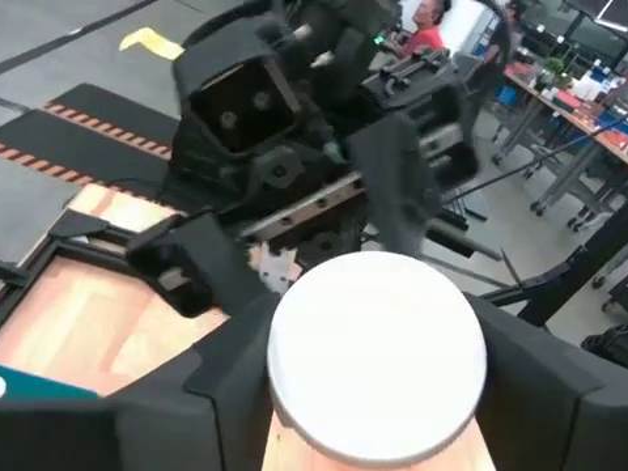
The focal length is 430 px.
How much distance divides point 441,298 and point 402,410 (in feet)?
0.078

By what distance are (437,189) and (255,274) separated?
0.098m

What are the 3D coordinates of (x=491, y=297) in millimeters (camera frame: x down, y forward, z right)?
(99, 662, 283)

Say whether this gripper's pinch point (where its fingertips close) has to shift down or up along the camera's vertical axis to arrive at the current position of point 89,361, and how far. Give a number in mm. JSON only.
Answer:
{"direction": "down", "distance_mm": 125}

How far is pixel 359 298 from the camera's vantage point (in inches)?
3.47

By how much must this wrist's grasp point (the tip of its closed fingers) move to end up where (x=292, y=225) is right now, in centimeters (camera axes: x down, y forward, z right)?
(-2.5, 11.1, -2.5)

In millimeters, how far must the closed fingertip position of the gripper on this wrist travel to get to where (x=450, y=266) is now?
2873

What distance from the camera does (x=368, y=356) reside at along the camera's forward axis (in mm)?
81

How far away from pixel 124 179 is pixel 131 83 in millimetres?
1128

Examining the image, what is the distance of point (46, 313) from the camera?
51.4 centimetres

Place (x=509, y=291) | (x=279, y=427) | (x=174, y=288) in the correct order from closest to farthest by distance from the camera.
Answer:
(x=174, y=288) → (x=279, y=427) → (x=509, y=291)

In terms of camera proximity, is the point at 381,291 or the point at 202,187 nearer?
the point at 381,291

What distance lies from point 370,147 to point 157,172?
7.468 feet

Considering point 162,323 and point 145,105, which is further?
point 145,105

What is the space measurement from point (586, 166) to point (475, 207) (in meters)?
3.855

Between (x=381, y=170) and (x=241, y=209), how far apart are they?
75 mm

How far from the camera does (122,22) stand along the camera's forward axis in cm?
361.0

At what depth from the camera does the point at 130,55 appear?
10.553ft

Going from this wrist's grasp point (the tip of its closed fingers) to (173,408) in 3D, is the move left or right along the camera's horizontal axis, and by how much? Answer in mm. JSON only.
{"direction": "left", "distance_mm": 31}

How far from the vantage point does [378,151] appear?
0.610 ft

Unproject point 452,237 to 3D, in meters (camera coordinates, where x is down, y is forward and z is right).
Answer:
(0.005, 1.022, 0.338)

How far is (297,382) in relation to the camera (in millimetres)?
80

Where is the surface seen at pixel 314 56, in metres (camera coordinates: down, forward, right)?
(-0.102, 0.243, 0.001)

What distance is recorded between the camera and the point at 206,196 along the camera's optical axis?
222.1 cm

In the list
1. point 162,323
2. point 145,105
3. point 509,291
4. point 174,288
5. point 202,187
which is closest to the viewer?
point 174,288

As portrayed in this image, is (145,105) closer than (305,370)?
No

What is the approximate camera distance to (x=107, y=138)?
2318 millimetres
